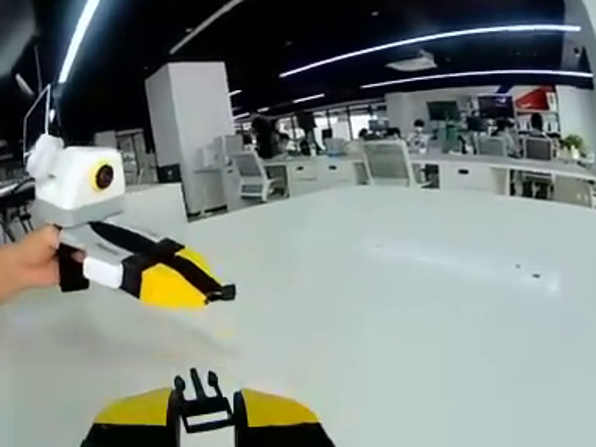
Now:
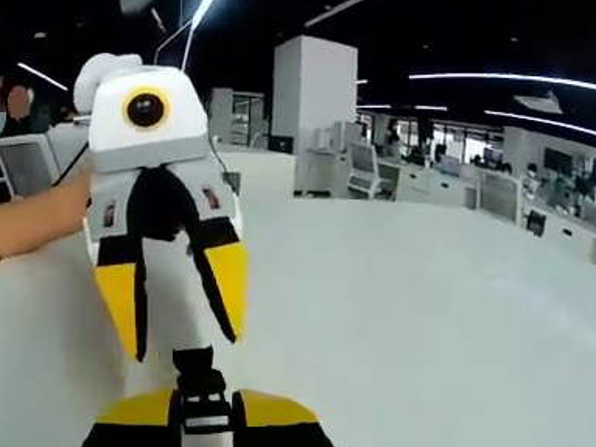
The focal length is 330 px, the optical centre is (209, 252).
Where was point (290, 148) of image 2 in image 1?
[178, 174]
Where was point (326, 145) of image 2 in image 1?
[211, 162]
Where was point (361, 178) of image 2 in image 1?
[252, 184]
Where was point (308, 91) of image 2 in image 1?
[184, 115]
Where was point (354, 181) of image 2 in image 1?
[245, 189]
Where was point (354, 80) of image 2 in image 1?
[226, 92]
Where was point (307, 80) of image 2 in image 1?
[180, 105]
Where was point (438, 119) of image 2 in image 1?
[317, 107]
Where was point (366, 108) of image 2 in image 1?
[244, 116]
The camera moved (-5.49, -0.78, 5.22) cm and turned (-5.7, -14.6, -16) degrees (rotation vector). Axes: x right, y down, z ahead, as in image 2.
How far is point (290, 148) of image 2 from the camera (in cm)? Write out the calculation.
Match in image 1: (178, 174)
Lens distortion: small
With the camera's turn undone = (178, 174) rotated by (5.7, 14.6, 16) degrees = (291, 143)
Disparity in y = 143 − 148 = -5 px, too small to triangulate
Depth ≈ 480.2 cm
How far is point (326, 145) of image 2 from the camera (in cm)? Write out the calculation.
Match in image 1: (211, 162)
Lens distortion: too large to triangulate
Depth ≈ 433.8 cm
